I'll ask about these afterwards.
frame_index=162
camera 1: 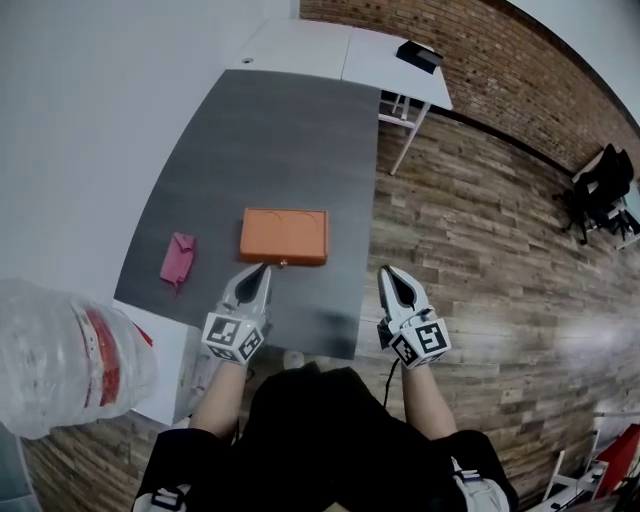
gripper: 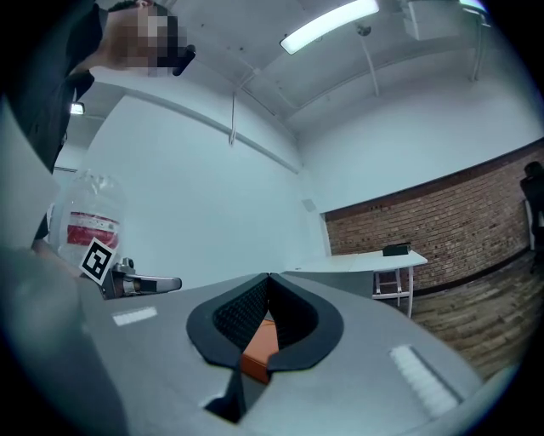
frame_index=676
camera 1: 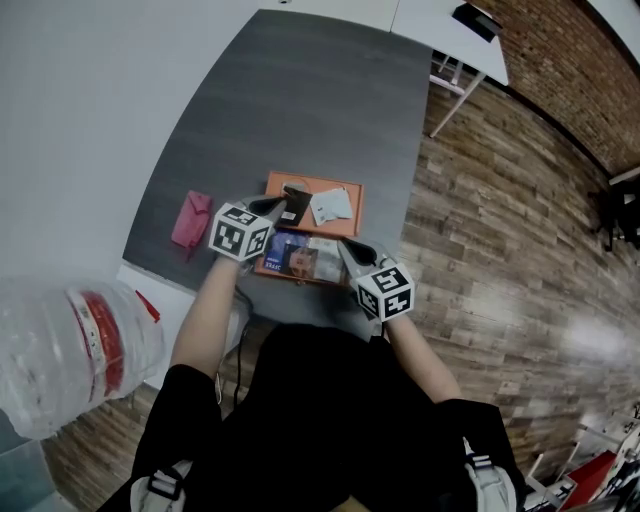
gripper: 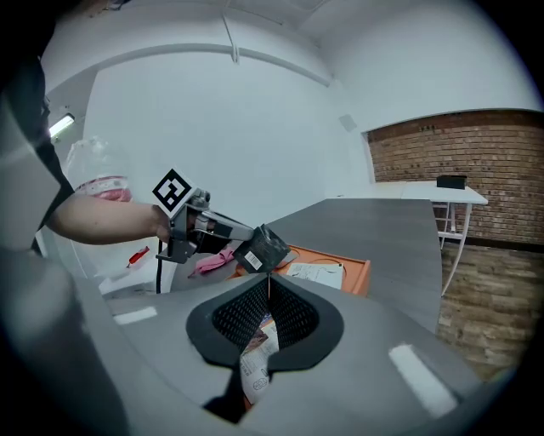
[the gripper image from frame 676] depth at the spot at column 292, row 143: 87 centimeters
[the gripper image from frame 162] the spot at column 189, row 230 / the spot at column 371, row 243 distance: 200 centimeters
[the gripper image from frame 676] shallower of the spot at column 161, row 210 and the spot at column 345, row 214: The spot at column 161, row 210
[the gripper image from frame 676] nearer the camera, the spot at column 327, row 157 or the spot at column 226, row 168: The spot at column 226, row 168
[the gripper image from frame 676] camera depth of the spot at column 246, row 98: 67 centimeters
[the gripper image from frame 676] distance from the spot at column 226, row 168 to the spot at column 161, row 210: 53 centimeters
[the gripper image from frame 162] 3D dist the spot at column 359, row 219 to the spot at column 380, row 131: 128 centimeters
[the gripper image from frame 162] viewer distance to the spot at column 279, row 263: 117 centimeters
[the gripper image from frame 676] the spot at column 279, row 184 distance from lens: 83 centimeters
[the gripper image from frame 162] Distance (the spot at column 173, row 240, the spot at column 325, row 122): 259 centimeters
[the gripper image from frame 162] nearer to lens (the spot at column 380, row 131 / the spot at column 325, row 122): The spot at column 380, row 131
